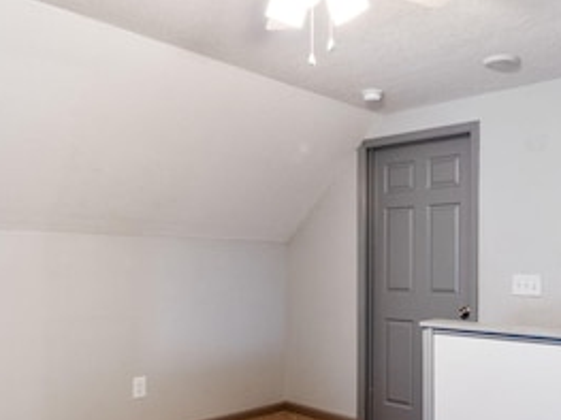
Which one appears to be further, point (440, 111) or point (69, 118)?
point (440, 111)

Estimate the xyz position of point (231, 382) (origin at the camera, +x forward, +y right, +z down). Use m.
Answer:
(4.42, -0.36, 1.30)

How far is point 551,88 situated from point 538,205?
2.17ft

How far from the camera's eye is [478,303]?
3644 mm

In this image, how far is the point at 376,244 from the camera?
4312mm

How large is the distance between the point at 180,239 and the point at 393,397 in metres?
1.84

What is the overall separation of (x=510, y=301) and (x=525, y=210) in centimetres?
55

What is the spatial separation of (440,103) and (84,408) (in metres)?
2.92

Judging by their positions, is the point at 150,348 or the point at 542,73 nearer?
the point at 542,73

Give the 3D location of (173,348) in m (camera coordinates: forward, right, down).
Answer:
(4.10, -0.72, 0.96)

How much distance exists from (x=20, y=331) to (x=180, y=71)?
1.65 meters

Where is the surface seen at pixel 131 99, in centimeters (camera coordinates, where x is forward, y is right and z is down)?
(326, -76, -55)

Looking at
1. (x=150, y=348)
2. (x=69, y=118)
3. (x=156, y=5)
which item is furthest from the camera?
(x=150, y=348)

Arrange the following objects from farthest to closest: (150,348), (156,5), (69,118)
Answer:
(150,348) → (69,118) → (156,5)

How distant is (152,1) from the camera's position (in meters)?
2.60

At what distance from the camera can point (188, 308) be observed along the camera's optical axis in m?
4.23

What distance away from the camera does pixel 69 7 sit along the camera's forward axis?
8.92 ft

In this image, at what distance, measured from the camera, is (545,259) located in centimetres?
338

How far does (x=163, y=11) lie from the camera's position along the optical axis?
2.70 metres

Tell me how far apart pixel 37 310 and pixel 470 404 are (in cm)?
240

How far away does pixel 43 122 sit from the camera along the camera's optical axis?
3.10m

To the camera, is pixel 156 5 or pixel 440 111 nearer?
pixel 156 5

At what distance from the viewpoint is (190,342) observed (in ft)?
13.8
